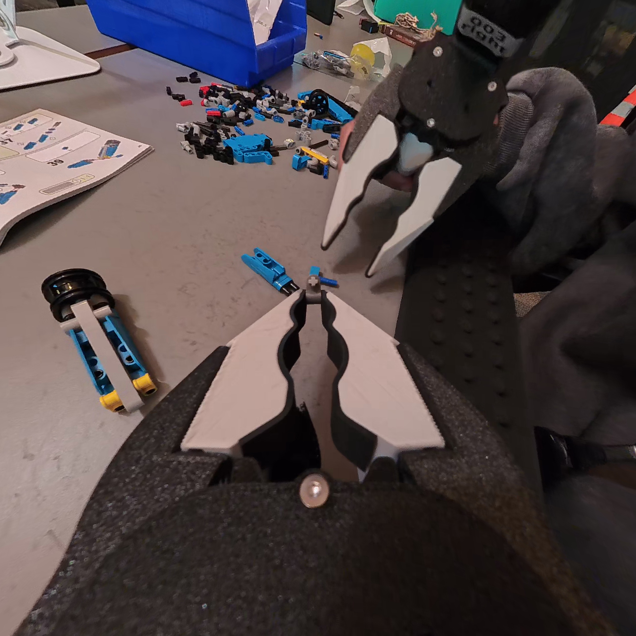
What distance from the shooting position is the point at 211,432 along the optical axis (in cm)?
6.6

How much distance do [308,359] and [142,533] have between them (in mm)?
149

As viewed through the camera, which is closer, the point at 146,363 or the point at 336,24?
the point at 146,363

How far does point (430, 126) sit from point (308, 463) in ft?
0.786

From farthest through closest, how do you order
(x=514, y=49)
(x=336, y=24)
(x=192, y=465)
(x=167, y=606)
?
1. (x=336, y=24)
2. (x=514, y=49)
3. (x=192, y=465)
4. (x=167, y=606)

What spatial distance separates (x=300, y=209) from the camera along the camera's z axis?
285mm

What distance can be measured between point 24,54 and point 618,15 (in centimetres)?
151.0

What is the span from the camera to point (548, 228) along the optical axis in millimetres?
285

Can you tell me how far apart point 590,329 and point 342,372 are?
0.254 m

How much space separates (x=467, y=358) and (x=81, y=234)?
314mm

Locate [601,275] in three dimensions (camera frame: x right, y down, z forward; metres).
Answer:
(0.251, -0.038, 0.236)

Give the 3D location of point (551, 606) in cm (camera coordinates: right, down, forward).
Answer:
(3.4, 4.2, 3.9)

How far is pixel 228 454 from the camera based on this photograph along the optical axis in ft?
0.204

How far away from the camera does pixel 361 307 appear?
0.750 ft

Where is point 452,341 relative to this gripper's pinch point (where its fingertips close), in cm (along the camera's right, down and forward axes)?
(10.2, 3.2, 4.9)

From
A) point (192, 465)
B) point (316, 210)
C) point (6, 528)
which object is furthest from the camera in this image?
point (316, 210)

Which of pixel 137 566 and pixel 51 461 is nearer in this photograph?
pixel 137 566

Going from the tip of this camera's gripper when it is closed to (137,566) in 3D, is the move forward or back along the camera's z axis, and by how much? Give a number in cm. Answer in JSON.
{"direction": "back", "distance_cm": 11.1}

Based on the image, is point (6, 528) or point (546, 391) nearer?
point (6, 528)

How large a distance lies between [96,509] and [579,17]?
158.7cm

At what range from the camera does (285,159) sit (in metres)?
0.334

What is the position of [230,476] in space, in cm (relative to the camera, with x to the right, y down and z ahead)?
(-2.0, 3.6, 6.1)

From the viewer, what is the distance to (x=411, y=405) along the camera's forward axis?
73mm

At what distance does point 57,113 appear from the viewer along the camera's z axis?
0.966 feet

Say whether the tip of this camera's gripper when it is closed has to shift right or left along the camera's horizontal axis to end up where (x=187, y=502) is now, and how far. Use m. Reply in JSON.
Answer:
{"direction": "left", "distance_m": 0.024}

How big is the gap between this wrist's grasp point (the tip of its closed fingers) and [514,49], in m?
0.184

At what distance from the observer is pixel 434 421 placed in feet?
0.226
